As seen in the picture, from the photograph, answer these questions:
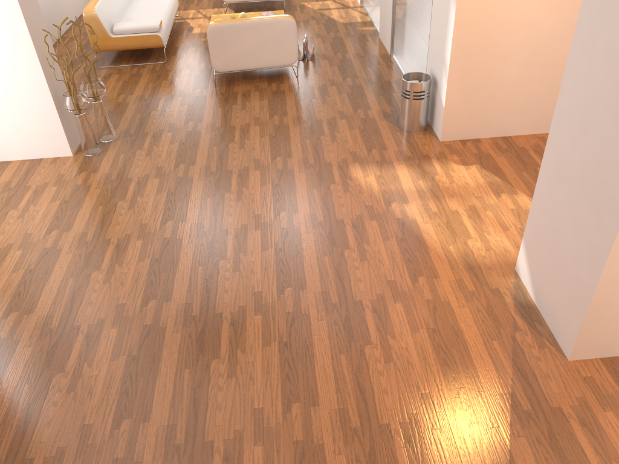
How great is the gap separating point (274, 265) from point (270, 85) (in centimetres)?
293

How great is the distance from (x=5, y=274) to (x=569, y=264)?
3.30 meters

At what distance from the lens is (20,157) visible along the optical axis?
15.1 feet

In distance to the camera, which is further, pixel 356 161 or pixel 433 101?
pixel 433 101

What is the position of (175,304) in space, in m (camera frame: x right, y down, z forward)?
(-0.79, 0.42, 3.13)

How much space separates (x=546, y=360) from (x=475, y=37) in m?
2.51

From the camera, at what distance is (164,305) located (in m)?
3.13

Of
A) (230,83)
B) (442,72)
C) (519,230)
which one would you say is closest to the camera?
(519,230)

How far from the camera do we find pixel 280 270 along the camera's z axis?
10.9 feet

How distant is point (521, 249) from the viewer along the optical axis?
10.3 feet

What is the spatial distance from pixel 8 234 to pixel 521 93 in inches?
159

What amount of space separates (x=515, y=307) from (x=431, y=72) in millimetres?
2441

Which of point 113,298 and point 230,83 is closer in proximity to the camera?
point 113,298

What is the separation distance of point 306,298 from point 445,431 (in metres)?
1.08

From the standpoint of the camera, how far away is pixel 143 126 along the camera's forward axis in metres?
5.03

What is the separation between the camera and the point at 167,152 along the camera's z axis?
15.1 feet

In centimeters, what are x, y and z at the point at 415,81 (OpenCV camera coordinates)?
(104, -148, 527)

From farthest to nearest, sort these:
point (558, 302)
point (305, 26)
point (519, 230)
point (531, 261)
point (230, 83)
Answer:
point (305, 26), point (230, 83), point (519, 230), point (531, 261), point (558, 302)

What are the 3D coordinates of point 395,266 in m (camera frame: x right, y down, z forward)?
(0.53, 0.21, 3.31)

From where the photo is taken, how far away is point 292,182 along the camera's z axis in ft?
13.5

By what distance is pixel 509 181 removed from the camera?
401 centimetres

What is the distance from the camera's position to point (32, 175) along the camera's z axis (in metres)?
4.40

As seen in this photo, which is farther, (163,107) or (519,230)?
(163,107)
